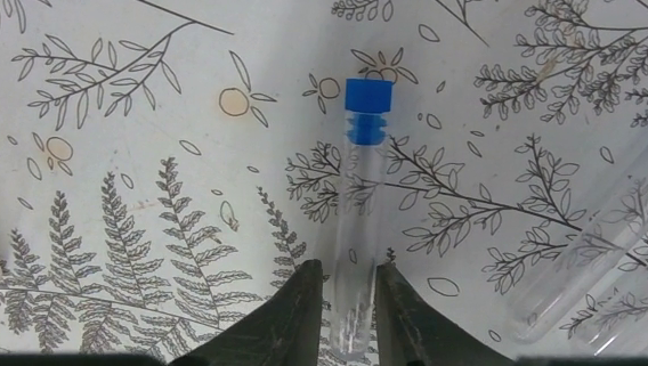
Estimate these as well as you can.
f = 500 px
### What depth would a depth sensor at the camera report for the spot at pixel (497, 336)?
151 millimetres

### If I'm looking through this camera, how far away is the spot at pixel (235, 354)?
77 millimetres

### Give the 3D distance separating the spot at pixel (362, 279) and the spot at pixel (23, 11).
124 millimetres

